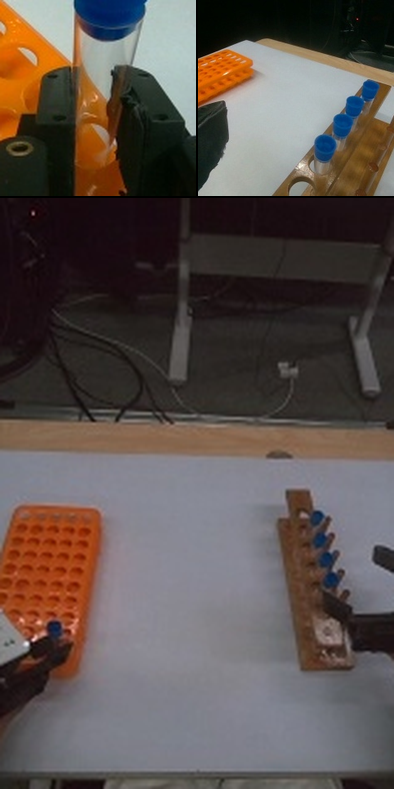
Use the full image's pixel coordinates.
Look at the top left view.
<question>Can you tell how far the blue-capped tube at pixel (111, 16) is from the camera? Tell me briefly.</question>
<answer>About 5 centimeters.</answer>
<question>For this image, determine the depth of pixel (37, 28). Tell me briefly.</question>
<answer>Close to 21 centimeters.</answer>
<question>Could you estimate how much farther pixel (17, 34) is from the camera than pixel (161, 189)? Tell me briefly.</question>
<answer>6 centimeters farther.</answer>
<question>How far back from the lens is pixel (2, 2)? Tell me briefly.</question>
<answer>15 centimeters, roughly.</answer>
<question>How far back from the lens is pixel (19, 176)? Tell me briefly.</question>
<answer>Around 6 centimeters.</answer>
